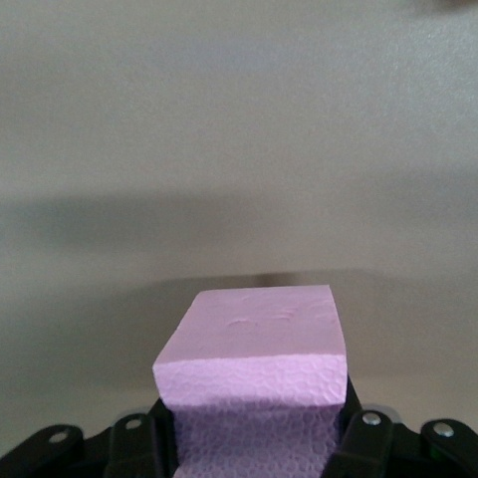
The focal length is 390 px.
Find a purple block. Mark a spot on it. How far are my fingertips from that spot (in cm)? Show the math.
Where the fingertips would meet: at (263, 380), depth ≈ 16.4 cm
Purple block: at (250, 370), depth ≈ 11.2 cm
Forward = object depth - fingertip depth = 11.2 - 16.4 = -5.2 cm
Right of the fingertips ≈ 0.0 cm
Down from the fingertips ≈ -2.2 cm
Total distance = √(forward² + right² + down²) = √((-5.2)² + 0.0² + (-2.2)²) = 5.6 cm
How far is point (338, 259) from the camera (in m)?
0.218
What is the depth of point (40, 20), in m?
0.189
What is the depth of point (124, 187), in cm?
20.9
